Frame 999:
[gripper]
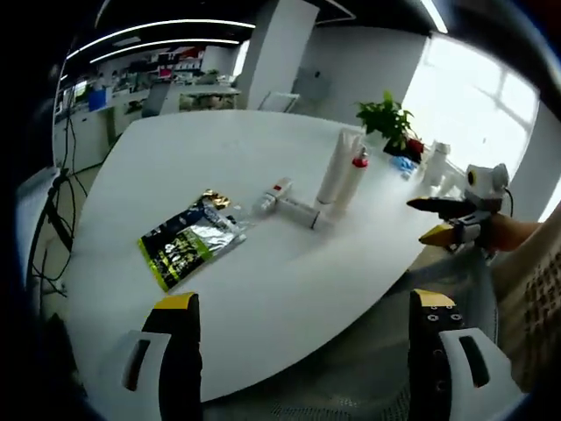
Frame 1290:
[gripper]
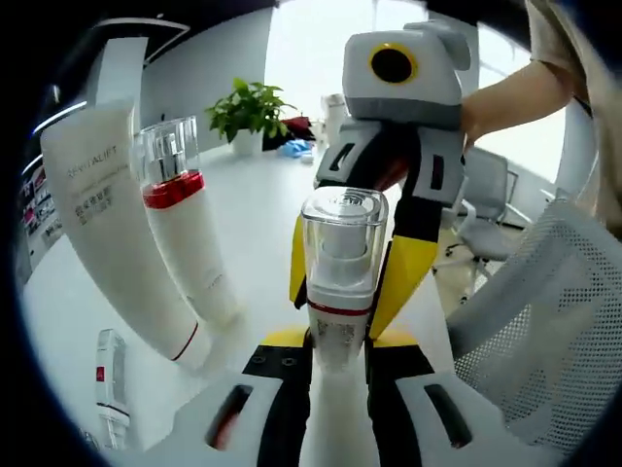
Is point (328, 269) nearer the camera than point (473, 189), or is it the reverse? Point (328, 269).
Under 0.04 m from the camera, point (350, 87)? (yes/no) No.
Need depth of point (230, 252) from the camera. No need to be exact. Approx. 0.24 m.
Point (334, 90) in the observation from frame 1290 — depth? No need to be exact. Approx. 1.73 m.
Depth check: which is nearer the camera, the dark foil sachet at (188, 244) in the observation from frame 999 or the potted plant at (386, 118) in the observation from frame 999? The dark foil sachet.
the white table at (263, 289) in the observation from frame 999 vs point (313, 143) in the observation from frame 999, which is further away Point (313, 143) in the observation from frame 999.
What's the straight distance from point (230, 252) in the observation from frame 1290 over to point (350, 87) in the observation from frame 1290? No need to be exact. Approx. 0.23 m.
